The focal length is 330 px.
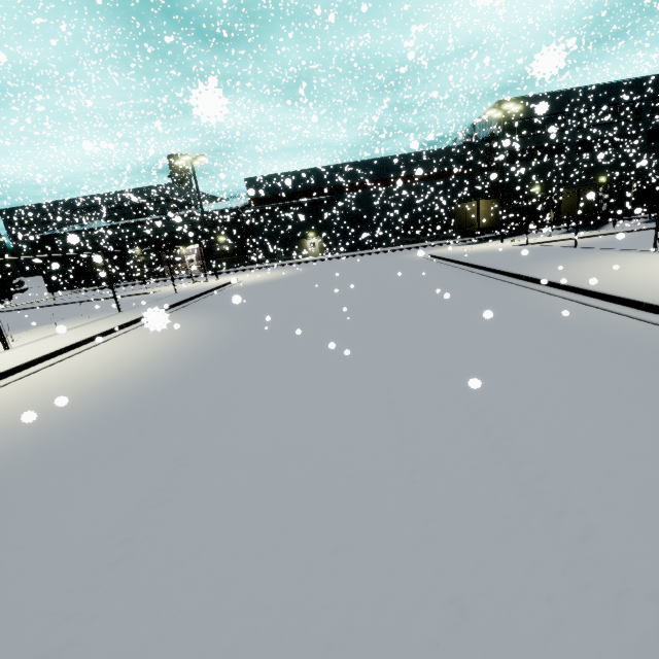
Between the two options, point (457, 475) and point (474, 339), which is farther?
point (474, 339)

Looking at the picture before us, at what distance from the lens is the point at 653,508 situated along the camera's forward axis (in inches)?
105

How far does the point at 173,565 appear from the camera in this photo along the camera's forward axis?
108 inches

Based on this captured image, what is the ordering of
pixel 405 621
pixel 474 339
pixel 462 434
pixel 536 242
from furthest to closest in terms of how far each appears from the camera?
1. pixel 536 242
2. pixel 474 339
3. pixel 462 434
4. pixel 405 621

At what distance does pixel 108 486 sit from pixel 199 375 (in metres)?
3.34

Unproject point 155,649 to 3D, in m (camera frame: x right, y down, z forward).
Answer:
(-1.14, 2.11, 2.17)

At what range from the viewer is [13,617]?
8.24 ft

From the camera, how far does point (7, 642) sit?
92.4 inches

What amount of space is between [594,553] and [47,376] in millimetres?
10983

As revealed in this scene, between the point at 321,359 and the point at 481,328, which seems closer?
the point at 321,359

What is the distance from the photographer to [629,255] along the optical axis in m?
12.9

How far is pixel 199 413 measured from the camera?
17.5 ft

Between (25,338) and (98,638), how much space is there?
48.7ft

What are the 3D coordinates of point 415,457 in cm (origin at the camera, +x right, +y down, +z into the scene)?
(95, 141, 364)

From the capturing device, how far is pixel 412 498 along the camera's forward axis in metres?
3.10

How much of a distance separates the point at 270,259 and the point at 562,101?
3977cm

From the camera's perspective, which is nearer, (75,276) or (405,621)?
(405,621)

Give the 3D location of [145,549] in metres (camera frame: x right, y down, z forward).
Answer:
(-1.64, 1.96, 2.94)

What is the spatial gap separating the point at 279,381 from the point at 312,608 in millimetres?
4074

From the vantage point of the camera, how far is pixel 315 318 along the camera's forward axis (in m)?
10.8

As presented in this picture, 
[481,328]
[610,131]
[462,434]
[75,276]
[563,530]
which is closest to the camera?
[563,530]

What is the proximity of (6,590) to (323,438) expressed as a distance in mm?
3088

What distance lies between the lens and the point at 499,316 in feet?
27.2
